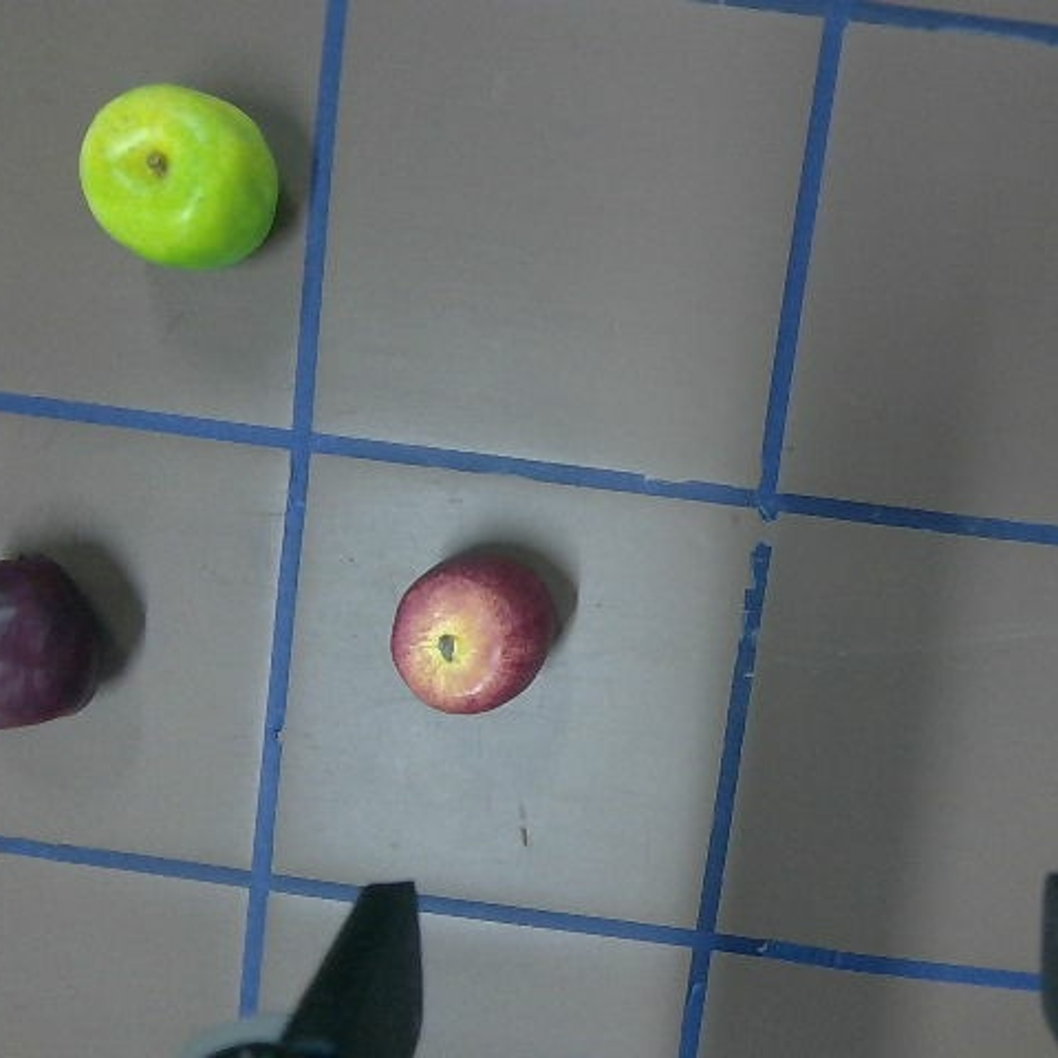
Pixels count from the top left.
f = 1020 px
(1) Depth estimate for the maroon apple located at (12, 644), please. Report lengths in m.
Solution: Close to 0.475 m.
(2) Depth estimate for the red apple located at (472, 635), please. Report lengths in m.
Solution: Close to 0.469 m.
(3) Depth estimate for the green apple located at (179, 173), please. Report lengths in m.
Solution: Close to 0.442 m.
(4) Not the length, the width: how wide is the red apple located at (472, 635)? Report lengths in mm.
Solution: 82 mm
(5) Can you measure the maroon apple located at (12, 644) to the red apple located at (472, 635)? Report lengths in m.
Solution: Approximately 0.216 m.
